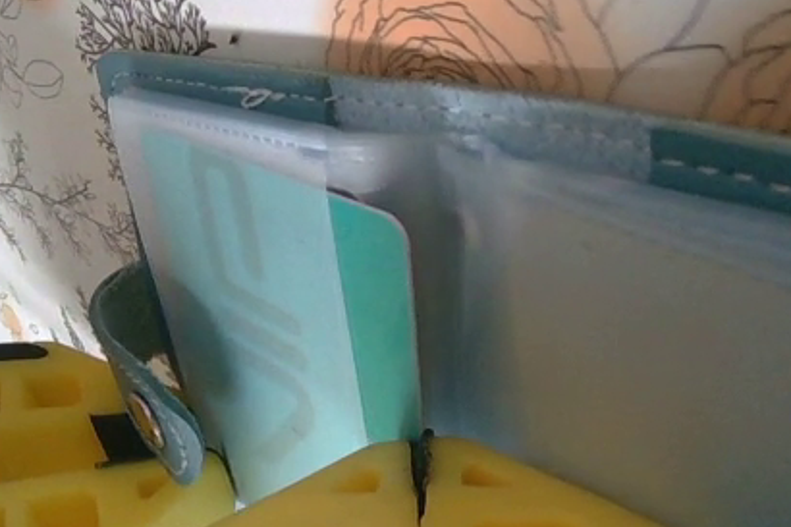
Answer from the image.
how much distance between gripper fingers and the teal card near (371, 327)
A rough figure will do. About 2 centimeters.
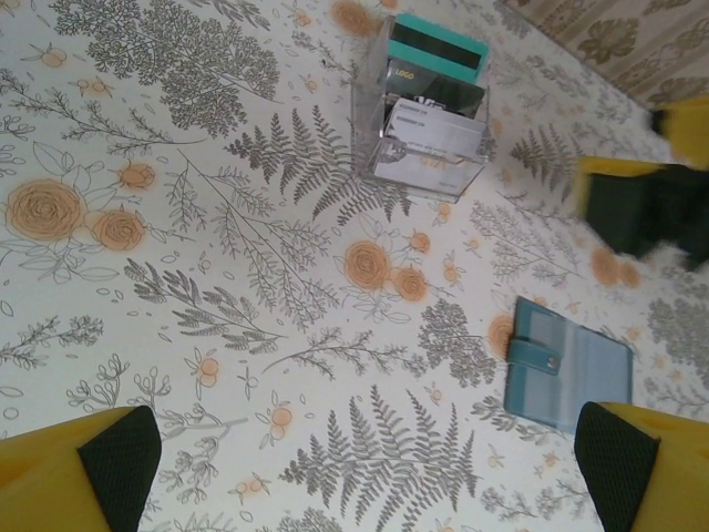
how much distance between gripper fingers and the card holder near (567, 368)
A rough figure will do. About 36 centimeters.
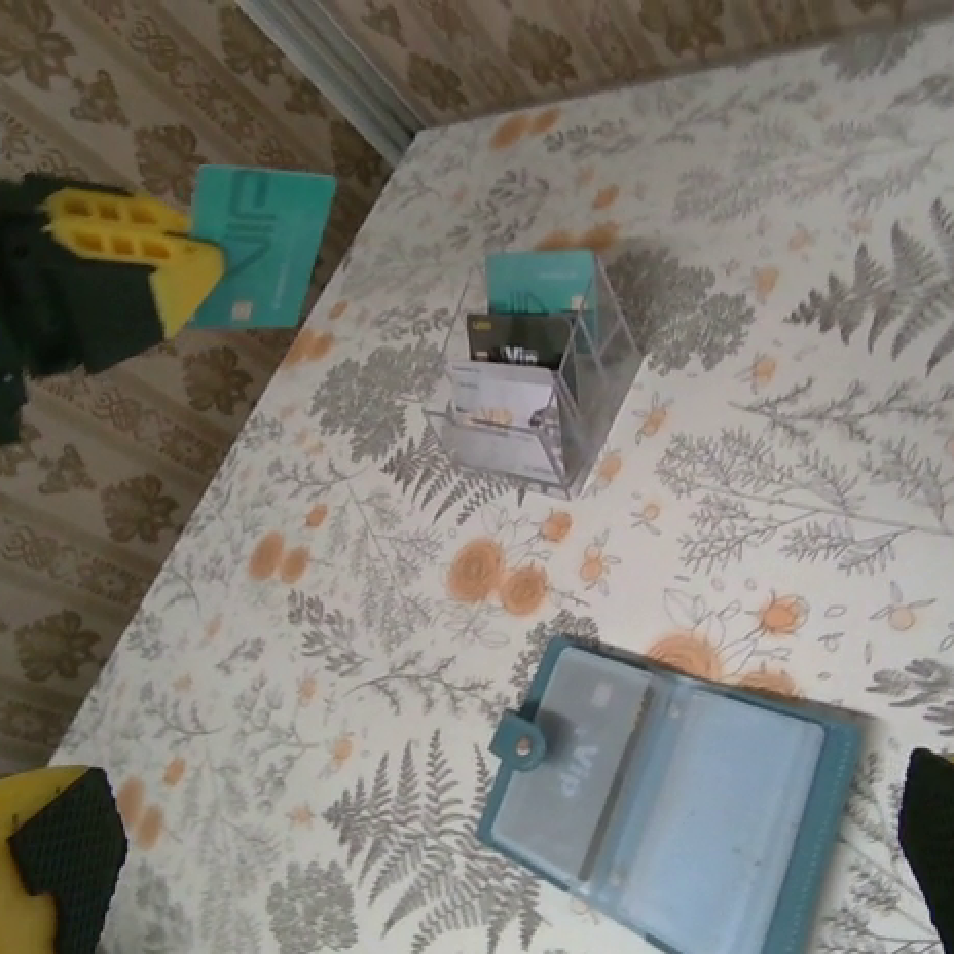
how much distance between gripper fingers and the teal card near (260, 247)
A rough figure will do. About 29 centimeters.
